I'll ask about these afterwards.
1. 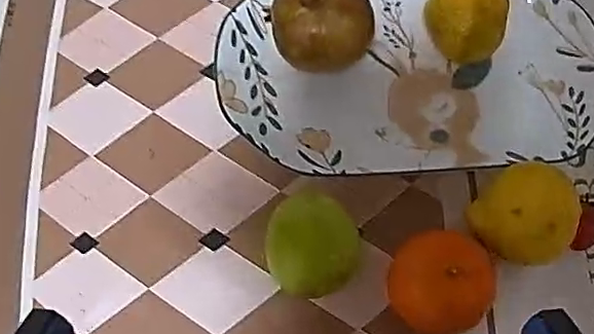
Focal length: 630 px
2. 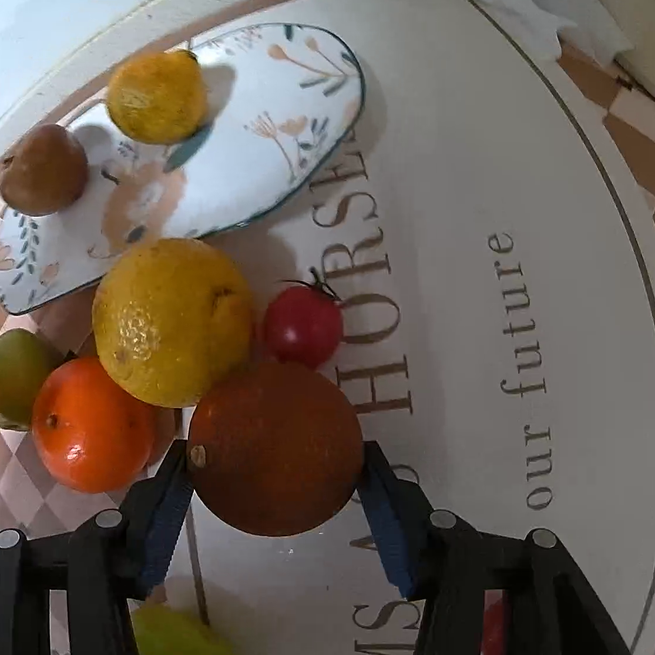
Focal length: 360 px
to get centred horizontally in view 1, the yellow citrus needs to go left.
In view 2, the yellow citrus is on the left.
